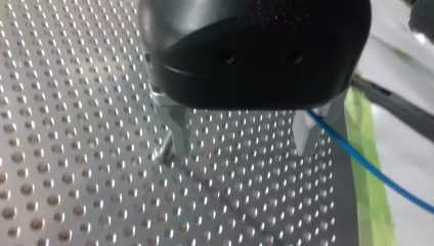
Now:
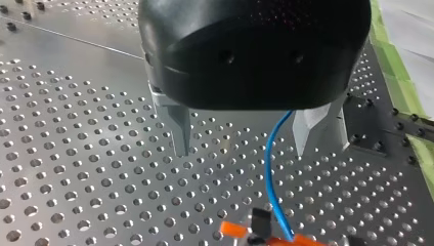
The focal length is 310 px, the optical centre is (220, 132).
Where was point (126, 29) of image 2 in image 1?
out of view
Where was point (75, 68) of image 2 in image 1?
out of view
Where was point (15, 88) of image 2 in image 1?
out of view
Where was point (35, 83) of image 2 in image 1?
out of view
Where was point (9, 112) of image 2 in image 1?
out of view
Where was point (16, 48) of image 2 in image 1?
out of view
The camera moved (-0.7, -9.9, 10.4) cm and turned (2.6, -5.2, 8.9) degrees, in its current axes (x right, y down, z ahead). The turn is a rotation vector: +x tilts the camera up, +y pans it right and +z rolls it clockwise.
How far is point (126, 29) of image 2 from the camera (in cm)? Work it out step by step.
Match in image 1: out of view, so can't triangulate
Depth ≈ 42.3 cm
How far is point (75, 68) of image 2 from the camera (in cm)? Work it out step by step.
Match in image 1: out of view, so can't triangulate
Depth ≈ 34.7 cm
